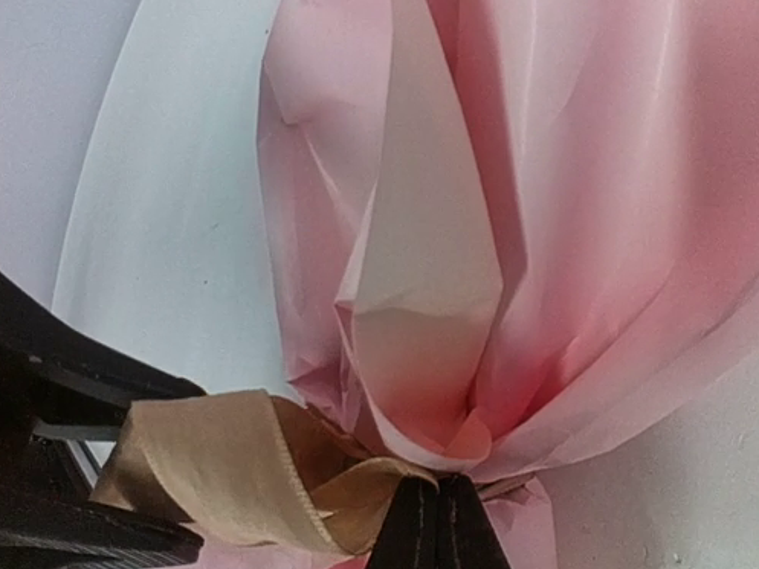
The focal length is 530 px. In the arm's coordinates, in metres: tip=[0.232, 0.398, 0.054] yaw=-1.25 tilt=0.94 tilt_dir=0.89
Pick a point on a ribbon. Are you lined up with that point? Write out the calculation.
Ribbon: at (216, 469)
Going straight down, the gripper lands at: (444, 495)
Gap right in the image ≈ -0.023 m
Gap up in the image ≈ 0.006 m
Image right, in the arm's axes = (cos(yaw), sin(yaw)) = (cos(-1.25), sin(-1.25)) = (0.315, -0.949)
Image up, in the arm's axes = (-sin(yaw), cos(yaw)) = (0.949, 0.315)
Move = gap right · image right + gap up · image up = -0.023 · (0.315, -0.949) + 0.006 · (0.949, 0.315) = (-0.002, 0.024) m
Goal = tip + move = (0.232, 0.398) + (-0.002, 0.024) = (0.230, 0.422) m
Length of the move = √((-0.002)² + 0.024²) = 0.024 m
Lined up (within 0.02 m)? 0.024 ≥ 0.02, so no
